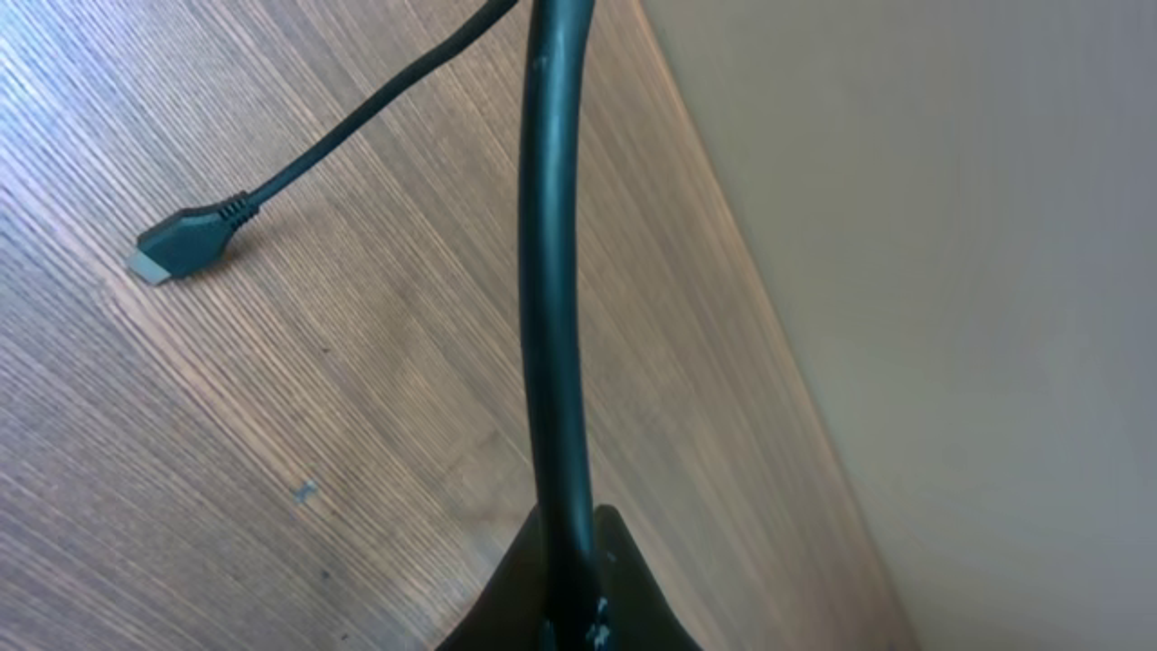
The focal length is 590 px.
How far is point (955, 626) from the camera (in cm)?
67.0
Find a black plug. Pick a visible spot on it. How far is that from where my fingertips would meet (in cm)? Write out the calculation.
Where the fingertips would meet: at (573, 534), depth ≈ 9.5 cm
Black plug: at (183, 243), depth ≈ 22.6 cm
Forward = object depth - fingertip depth = 22.6 - 9.5 = 13.1 cm
Right of the fingertips ≈ -15.4 cm
Down from the fingertips ≈ -6.6 cm
Total distance = √(forward² + right² + down²) = √(13.1² + (-15.4)² + (-6.6)²) = 21.3 cm
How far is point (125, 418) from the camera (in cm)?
22.3
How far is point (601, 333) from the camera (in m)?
0.39
